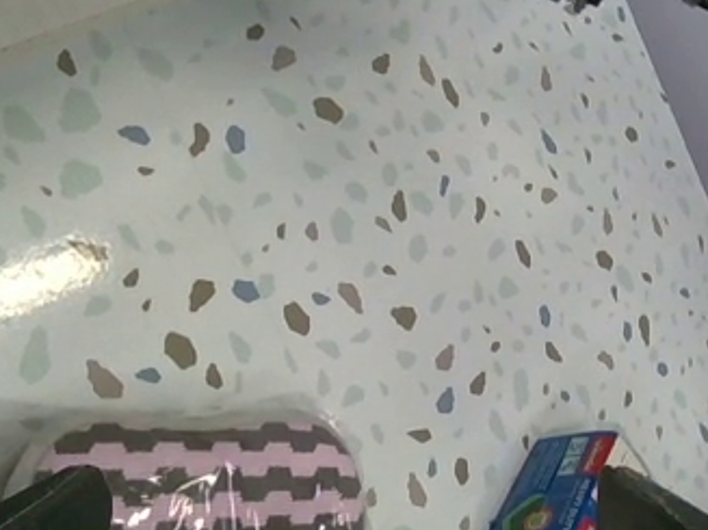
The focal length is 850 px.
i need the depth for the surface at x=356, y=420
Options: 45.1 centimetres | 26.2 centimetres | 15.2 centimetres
45.1 centimetres
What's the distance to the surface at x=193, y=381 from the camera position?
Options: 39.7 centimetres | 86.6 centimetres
39.7 centimetres
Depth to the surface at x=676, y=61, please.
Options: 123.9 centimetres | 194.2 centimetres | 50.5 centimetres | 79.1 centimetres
79.1 centimetres
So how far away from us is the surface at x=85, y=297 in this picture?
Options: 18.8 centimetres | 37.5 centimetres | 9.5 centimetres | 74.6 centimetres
37.5 centimetres
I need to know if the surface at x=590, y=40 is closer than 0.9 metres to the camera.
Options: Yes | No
Yes
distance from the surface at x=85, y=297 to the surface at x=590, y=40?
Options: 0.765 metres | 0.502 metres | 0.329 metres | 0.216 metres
0.502 metres
